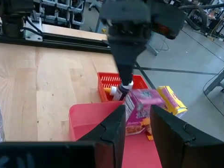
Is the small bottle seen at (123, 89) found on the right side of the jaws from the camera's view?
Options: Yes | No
No
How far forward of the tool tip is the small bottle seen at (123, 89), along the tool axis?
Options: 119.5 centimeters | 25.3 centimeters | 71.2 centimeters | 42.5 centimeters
25.3 centimeters
